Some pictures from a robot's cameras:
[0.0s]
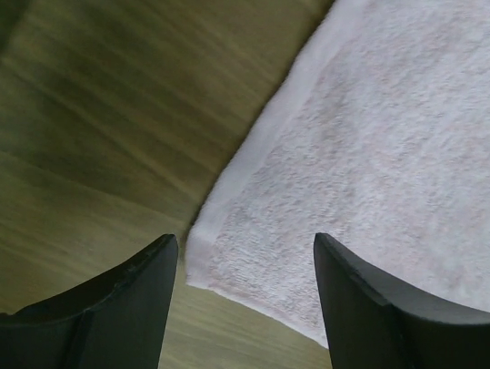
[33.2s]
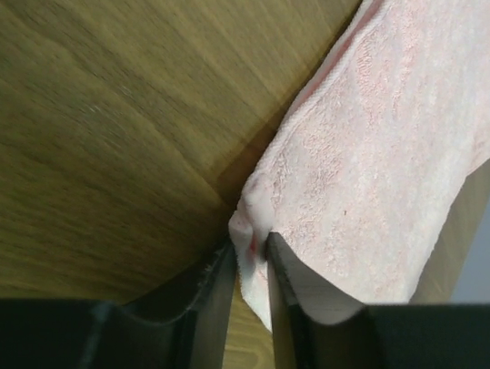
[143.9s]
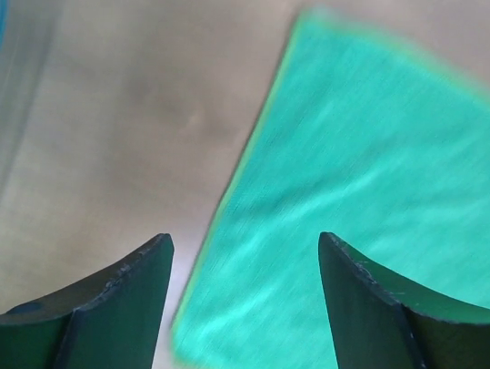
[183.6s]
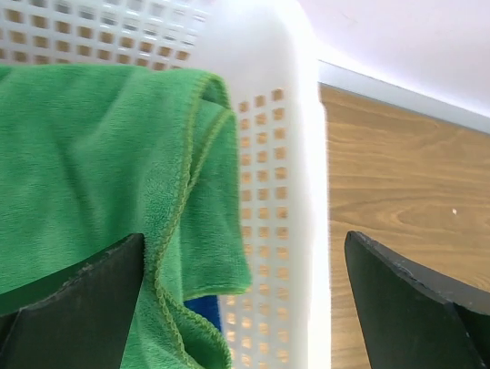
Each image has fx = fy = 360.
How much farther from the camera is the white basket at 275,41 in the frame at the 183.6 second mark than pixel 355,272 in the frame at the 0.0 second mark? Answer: 0.081m
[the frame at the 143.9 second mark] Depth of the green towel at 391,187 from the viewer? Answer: 0.286m
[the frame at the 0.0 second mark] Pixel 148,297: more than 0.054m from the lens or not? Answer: yes
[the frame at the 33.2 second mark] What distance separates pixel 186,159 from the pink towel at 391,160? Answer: 0.171m
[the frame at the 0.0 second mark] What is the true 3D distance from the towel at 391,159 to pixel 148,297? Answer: 0.141m
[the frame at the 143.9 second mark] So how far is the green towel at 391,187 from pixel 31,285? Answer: 0.287m
